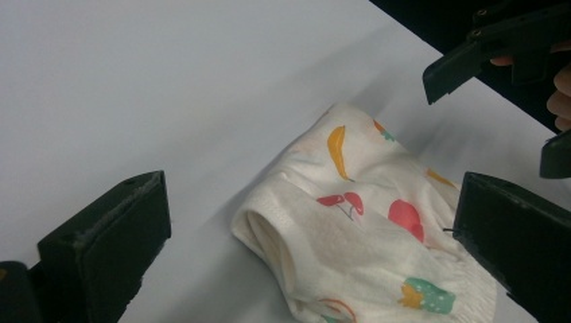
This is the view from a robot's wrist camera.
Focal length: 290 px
Q: depth check: the spot at 43,151 beyond the spot at 140,97? Answer yes or no.
A: no
Q: Measure how far the spot at 43,151 and the spot at 384,221 are from each other. In mm, please. Reply in plain English.
A: Approximately 189 millimetres.
Q: Which sits closer to the camera, the spot at 349,106 or the spot at 187,287, in this frame? Reply in plain English.
A: the spot at 187,287
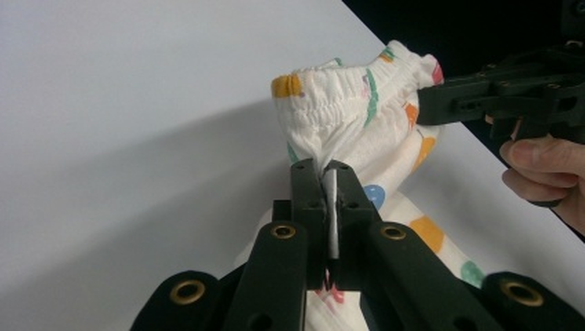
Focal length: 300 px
Q: depth check: the spot at 192,152 beyond the spot at 536,173? Answer yes or no.
A: no
Q: Measure how far the spot at 536,173 and the spot at 527,195 are from each other. In mm, please. Reply in plain English.
A: Approximately 24 millimetres.
Q: Which sits closer to the camera, the spot at 218,221 or the spot at 527,195, in this frame? Reply in plain English.
A: the spot at 218,221
